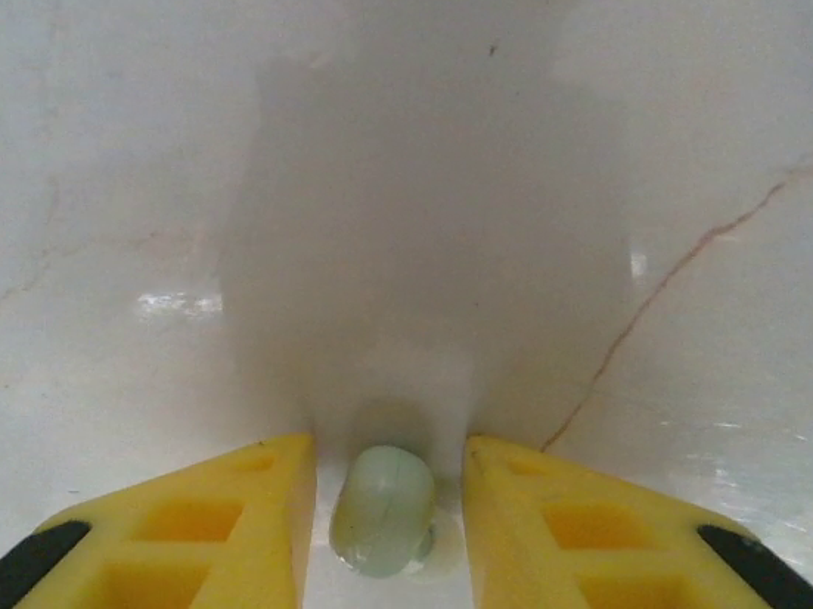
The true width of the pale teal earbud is 1.5 cm.
